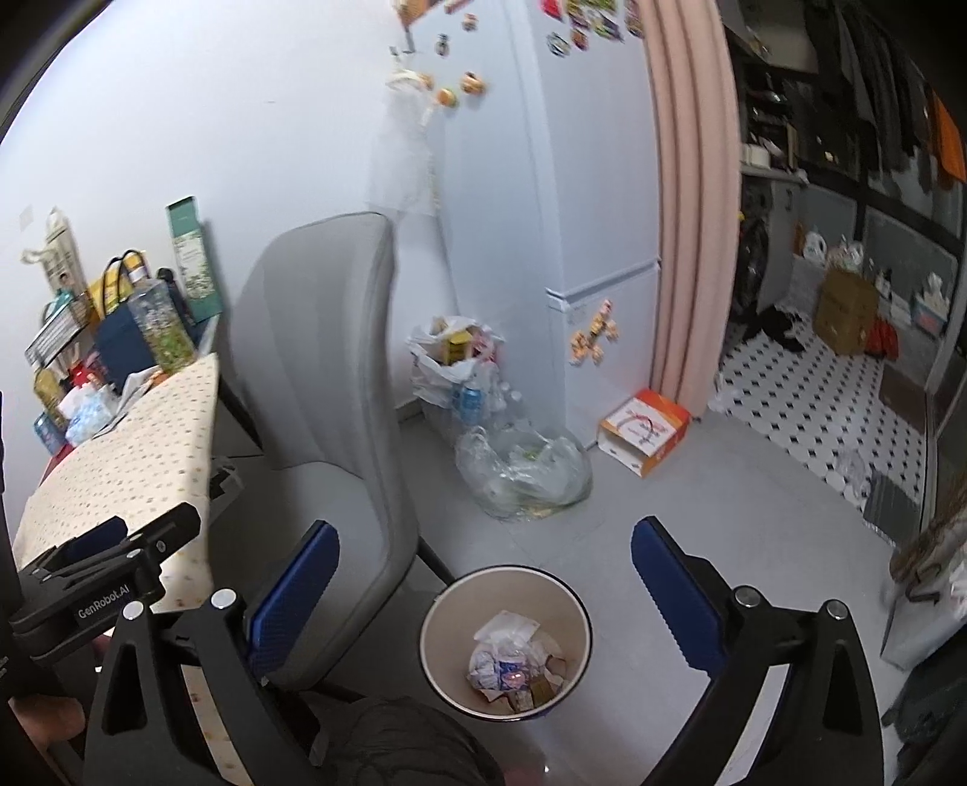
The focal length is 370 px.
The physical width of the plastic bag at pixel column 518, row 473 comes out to 0.354 m.
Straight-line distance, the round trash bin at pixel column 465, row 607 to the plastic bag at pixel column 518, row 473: 0.462 m.
